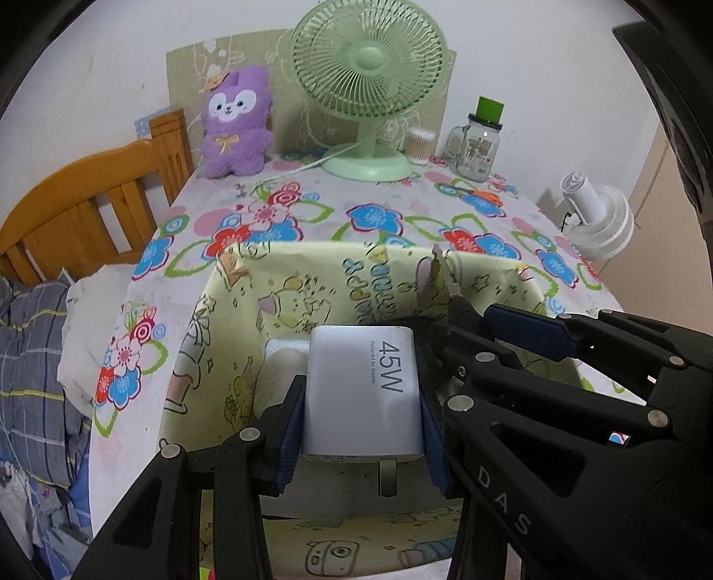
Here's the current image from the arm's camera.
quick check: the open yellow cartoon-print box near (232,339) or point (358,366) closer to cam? Point (358,366)
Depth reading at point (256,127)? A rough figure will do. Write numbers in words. Thirty-seven centimetres
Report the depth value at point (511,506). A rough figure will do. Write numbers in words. Four centimetres
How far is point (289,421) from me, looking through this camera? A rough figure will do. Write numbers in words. Eight centimetres
